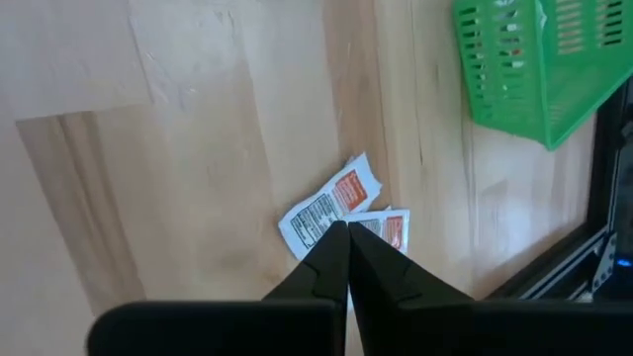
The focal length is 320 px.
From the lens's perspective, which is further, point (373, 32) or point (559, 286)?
point (559, 286)

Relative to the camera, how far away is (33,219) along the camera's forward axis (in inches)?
4.76

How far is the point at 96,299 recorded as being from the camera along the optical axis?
136mm

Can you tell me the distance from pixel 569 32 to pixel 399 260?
28.9 centimetres

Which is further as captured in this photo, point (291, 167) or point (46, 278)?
point (291, 167)

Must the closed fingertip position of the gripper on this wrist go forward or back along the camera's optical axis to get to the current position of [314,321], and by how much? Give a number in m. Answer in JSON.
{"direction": "back", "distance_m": 0.074}

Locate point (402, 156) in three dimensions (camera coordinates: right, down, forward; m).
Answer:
(0.056, -0.013, 0.212)

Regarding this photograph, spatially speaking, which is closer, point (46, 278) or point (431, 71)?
point (46, 278)

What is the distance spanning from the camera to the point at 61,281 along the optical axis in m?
0.128

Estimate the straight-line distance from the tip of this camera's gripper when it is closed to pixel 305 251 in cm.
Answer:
7.9

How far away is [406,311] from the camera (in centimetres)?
5.6

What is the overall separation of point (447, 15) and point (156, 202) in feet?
0.687

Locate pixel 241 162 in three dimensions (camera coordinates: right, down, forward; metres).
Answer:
(-0.037, -0.007, 0.158)

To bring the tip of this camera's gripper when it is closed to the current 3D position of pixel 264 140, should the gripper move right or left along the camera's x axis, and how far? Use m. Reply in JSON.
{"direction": "left", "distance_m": 0.037}

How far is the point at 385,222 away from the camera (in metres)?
0.212

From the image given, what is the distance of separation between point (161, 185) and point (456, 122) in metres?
0.198

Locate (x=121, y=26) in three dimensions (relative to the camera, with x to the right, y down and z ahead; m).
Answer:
(-0.077, -0.059, 0.125)

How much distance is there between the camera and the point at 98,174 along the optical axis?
0.129 m

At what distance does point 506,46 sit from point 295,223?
16.2cm

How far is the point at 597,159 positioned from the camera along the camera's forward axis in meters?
0.357

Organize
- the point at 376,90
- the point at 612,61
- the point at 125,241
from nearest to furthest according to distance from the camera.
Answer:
the point at 125,241 → the point at 376,90 → the point at 612,61

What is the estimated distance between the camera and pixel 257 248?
170mm

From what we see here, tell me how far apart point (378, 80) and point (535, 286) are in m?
0.264

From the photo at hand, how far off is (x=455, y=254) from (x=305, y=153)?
0.533 feet

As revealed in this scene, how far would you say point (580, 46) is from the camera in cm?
25.5

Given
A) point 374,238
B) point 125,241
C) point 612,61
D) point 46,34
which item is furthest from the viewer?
point 612,61

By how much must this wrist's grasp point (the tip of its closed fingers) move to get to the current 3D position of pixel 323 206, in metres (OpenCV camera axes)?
(-0.007, -0.002, 0.077)
